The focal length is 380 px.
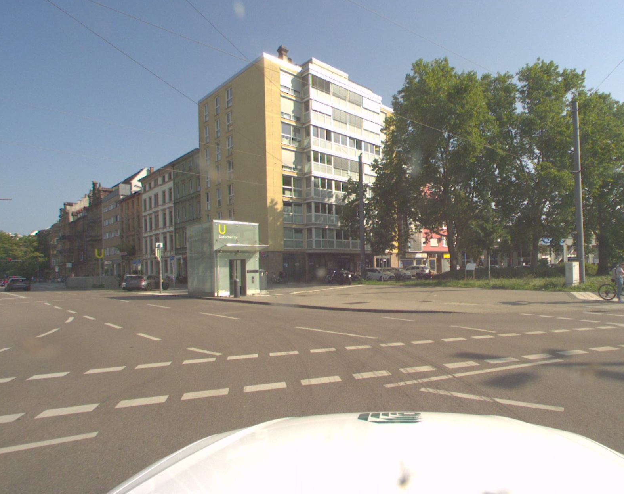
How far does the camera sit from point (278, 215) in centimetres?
4058

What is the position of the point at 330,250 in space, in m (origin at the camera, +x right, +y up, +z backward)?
(2.42, -0.43, -44.50)

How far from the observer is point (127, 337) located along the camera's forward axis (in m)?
8.34

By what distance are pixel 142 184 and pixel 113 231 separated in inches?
730

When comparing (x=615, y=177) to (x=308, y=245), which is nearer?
(x=615, y=177)

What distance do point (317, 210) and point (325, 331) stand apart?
113 ft

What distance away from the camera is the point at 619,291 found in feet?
42.6

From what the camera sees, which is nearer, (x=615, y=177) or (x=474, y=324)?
(x=474, y=324)

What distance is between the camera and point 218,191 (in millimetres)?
48832

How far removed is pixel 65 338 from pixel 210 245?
47.0 ft

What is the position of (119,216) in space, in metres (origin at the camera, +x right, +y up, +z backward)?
(-34.63, 5.27, -80.02)

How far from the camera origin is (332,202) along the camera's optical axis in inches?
1767

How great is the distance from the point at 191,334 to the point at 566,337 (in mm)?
7165

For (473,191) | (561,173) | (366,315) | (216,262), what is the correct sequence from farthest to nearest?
1. (473,191)
2. (561,173)
3. (216,262)
4. (366,315)

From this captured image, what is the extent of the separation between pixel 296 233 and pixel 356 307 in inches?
1169

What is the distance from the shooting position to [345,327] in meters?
8.26

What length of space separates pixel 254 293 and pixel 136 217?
195 feet

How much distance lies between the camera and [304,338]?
7.12 meters

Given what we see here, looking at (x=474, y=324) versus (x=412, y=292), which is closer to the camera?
(x=474, y=324)

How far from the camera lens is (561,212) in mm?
28742

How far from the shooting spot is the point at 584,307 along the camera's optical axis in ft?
34.5

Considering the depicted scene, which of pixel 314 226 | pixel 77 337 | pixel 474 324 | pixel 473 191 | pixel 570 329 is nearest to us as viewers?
pixel 570 329

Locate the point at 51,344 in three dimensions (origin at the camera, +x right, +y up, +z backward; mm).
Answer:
(-4706, -1806, -8123)
